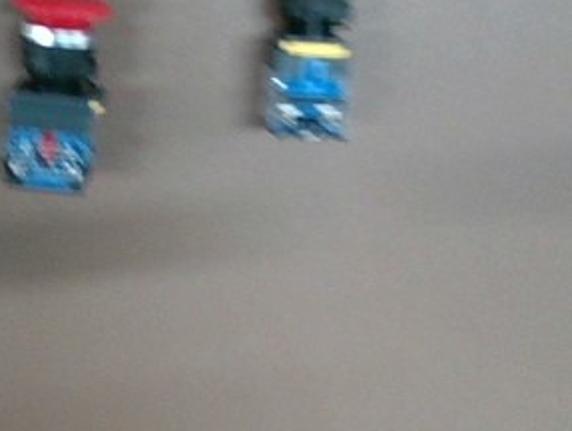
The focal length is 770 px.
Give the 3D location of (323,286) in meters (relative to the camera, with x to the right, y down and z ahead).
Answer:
(0.017, 0.033, 0.369)

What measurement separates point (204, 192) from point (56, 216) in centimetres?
6.7

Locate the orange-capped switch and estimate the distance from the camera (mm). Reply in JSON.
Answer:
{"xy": [307, 36], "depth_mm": 301}

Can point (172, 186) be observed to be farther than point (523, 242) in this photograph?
No

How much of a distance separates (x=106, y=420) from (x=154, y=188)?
0.120 m

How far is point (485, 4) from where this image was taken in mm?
337

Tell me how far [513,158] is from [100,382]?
0.219m

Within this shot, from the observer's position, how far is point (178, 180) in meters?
0.342

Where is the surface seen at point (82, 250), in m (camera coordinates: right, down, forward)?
(-0.093, 0.016, 0.345)

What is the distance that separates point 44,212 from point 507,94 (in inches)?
8.38

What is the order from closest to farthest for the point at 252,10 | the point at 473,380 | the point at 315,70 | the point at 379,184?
the point at 315,70 → the point at 252,10 → the point at 379,184 → the point at 473,380

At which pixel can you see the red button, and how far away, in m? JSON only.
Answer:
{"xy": [54, 88], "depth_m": 0.299}

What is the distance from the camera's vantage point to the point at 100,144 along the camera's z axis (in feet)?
1.086

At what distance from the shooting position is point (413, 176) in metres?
0.358

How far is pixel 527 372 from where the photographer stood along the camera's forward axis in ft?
1.315

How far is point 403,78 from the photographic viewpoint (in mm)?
342

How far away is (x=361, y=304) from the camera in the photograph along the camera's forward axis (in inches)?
14.77

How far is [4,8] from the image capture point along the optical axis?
12.06 inches
